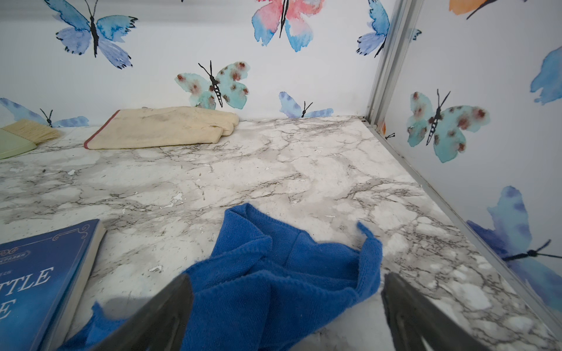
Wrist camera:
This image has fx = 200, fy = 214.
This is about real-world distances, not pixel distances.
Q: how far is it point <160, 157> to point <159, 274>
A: 19.4 centimeters or so.
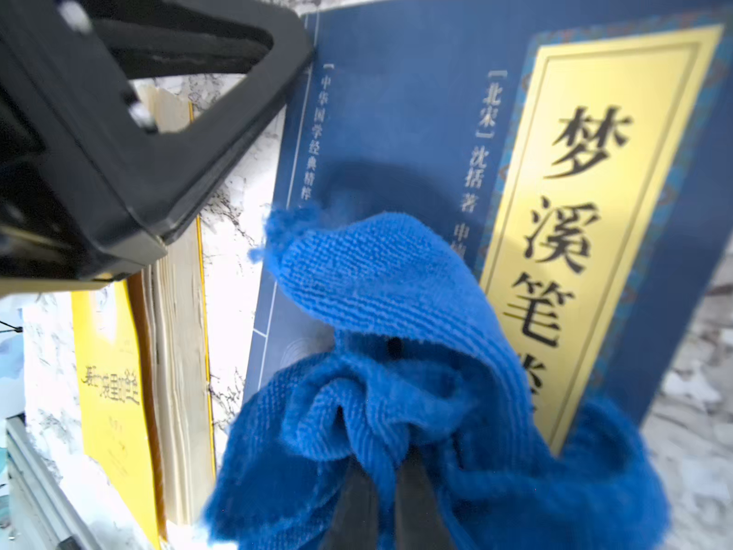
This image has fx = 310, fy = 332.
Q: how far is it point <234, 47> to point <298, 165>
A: 3.8 centimeters or so.
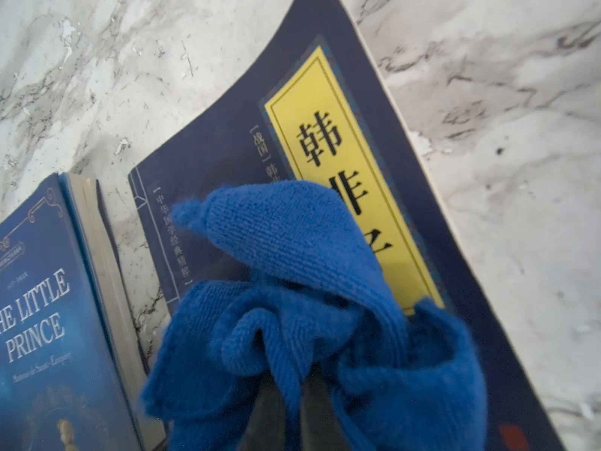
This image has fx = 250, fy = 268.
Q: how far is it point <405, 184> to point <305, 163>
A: 3.8 centimeters or so.
